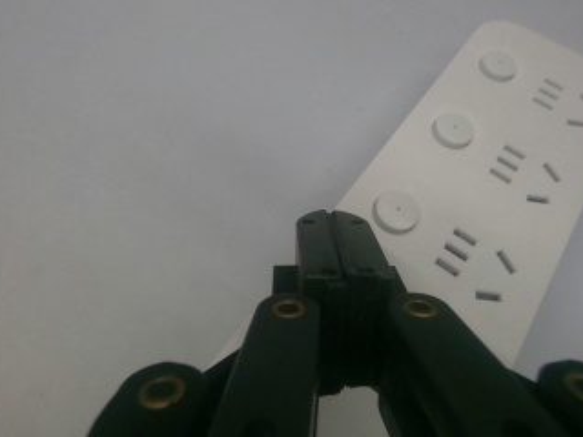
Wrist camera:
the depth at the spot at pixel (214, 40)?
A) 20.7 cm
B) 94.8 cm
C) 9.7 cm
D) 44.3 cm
A) 20.7 cm
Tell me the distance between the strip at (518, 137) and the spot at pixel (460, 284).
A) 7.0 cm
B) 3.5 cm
A) 7.0 cm
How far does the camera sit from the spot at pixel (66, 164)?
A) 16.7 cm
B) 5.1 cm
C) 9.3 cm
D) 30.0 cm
A) 16.7 cm
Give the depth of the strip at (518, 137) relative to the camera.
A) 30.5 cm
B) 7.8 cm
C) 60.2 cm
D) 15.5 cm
D) 15.5 cm
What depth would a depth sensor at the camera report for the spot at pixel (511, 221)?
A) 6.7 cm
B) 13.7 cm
B) 13.7 cm
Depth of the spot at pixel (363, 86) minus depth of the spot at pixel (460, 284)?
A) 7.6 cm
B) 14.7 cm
A) 7.6 cm
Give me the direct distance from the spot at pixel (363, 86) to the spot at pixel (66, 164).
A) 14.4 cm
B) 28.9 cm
A) 14.4 cm
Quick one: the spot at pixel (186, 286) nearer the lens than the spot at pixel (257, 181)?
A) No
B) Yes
B) Yes
